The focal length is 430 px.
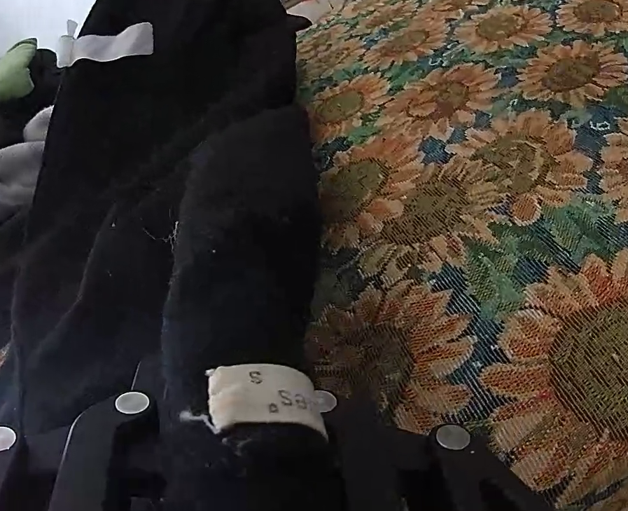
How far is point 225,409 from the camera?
3.24 inches

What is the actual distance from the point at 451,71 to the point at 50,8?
9.105ft

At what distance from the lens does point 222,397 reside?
3.38 inches

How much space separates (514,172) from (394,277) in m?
0.071

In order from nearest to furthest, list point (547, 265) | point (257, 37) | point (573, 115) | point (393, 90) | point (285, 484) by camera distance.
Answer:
point (285, 484), point (547, 265), point (573, 115), point (393, 90), point (257, 37)

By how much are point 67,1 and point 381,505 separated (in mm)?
2883

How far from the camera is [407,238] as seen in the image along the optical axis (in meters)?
0.178

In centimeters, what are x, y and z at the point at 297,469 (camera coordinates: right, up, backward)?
(-0.1, -4.0, -7.4)

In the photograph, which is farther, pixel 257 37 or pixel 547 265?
pixel 257 37

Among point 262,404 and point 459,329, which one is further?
point 459,329

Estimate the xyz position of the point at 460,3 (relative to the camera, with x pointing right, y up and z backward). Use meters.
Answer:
(0.144, 0.216, -0.326)

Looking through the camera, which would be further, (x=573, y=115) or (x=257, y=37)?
(x=257, y=37)

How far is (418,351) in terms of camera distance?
0.460ft

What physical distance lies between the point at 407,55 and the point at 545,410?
27.5 cm

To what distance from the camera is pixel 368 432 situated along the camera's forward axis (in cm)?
8.5

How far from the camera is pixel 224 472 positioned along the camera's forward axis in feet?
0.237

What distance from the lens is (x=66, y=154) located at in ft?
0.838

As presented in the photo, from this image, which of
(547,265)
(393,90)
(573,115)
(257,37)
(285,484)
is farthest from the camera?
(257,37)

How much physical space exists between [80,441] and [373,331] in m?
0.107

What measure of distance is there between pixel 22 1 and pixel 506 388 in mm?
3019

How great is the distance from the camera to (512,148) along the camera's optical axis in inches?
7.08

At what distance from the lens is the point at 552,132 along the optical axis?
0.568ft

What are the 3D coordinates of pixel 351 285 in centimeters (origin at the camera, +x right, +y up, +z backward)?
(1.6, -1.2, -17.7)
